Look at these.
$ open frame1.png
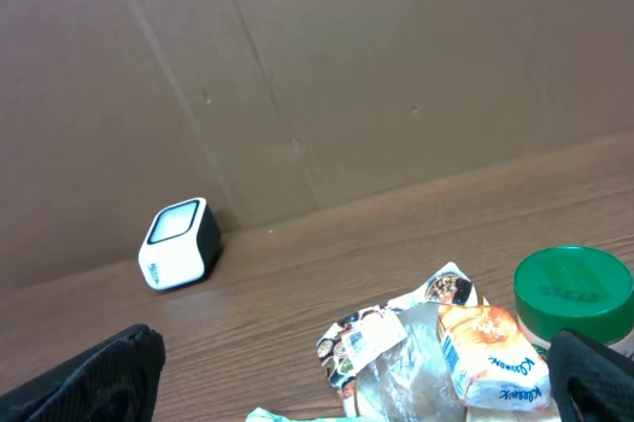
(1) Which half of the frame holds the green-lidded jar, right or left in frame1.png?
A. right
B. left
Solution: A.
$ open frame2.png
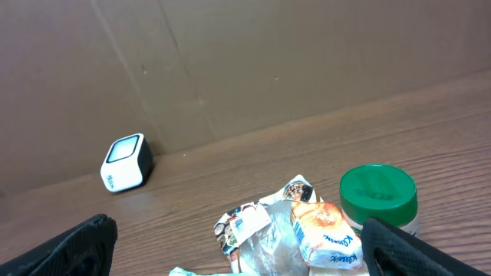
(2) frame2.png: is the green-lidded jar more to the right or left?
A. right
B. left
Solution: A.
